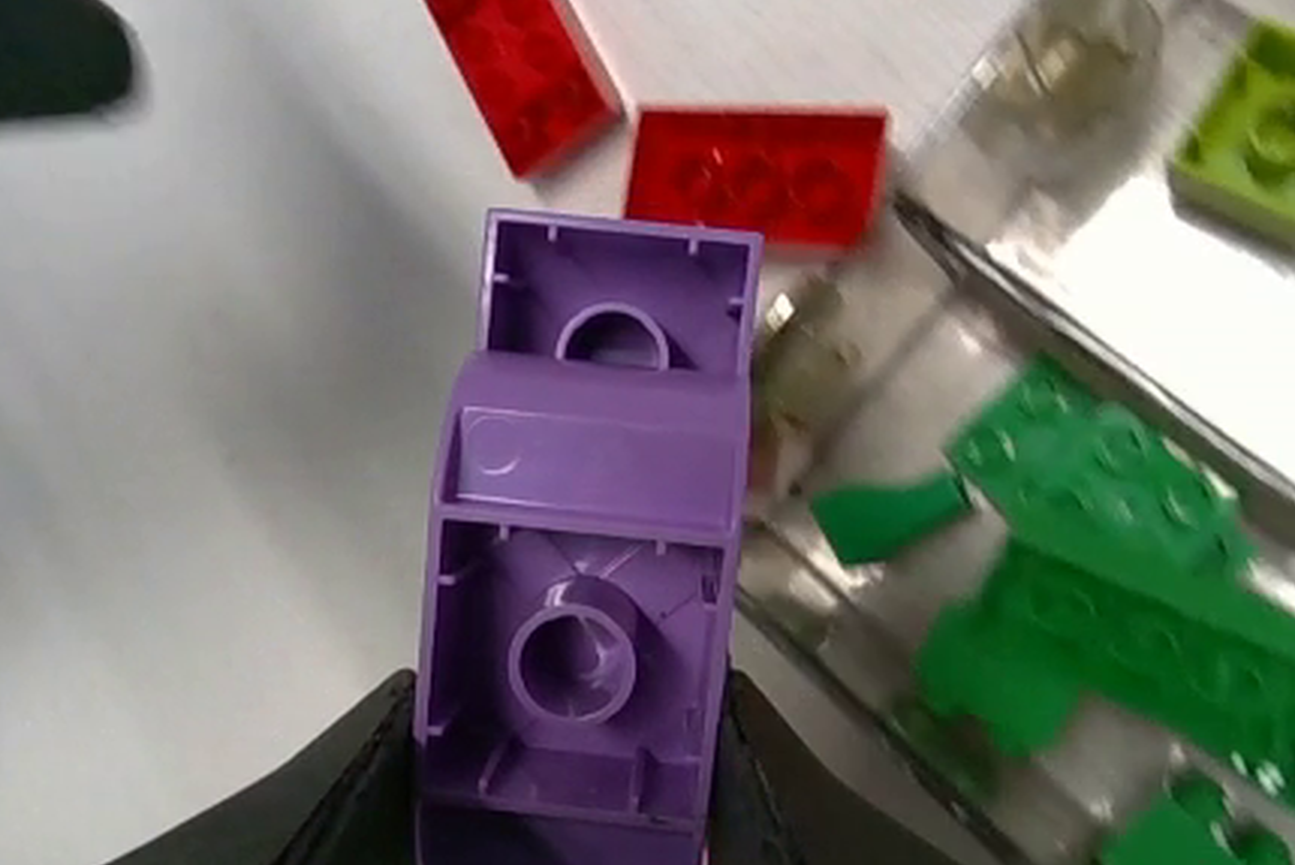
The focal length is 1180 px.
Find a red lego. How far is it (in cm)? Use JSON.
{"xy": [543, 91], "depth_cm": 30.9}
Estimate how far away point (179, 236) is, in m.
0.394
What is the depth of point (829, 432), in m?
0.286
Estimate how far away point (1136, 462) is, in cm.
22.7
